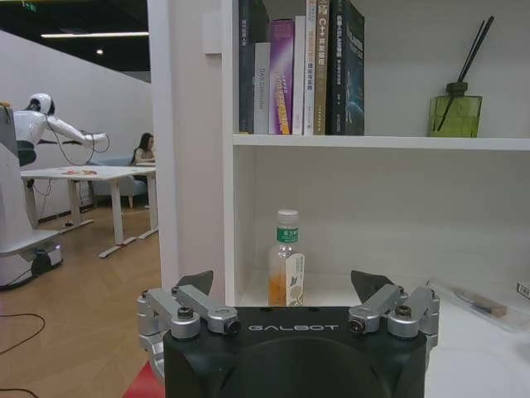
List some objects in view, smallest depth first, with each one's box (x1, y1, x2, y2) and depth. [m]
1. white table: [389, 276, 530, 398], 0.503 m
2. book: [314, 0, 330, 135], 0.549 m
3. book: [292, 16, 306, 135], 0.554 m
4. book: [269, 19, 295, 135], 0.583 m
5. book: [303, 0, 317, 135], 0.584 m
6. book: [238, 0, 268, 133], 0.590 m
7. book: [327, 0, 364, 135], 0.591 m
8. clear plastic bottle: [268, 210, 305, 306], 0.607 m
9. book: [253, 43, 271, 134], 0.610 m
10. clear plastic package: [427, 278, 530, 332], 0.661 m
11. green glass diffuser bottle: [428, 82, 482, 138], 0.695 m
12. white table: [22, 166, 158, 258], 3.131 m
13. blue armchair: [89, 156, 147, 208], 5.041 m

